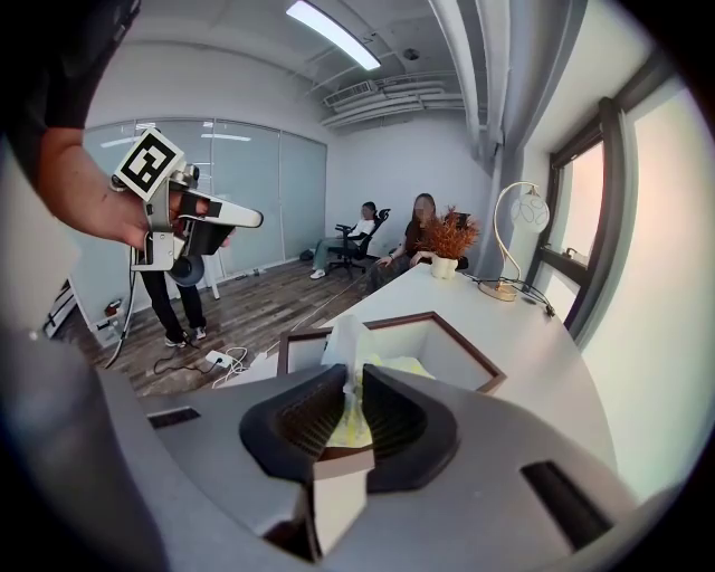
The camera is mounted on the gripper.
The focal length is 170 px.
the potted plant at (447, 254) z-depth	1.9 ft
closer to viewer the lamp at (503, 288) vs the point at (340, 289)	the lamp at (503, 288)
nearest to cam (the holder at (468, 348)|the point at (485, 374))	the point at (485, 374)
distance from camera to the point at (325, 246)	8.2 ft
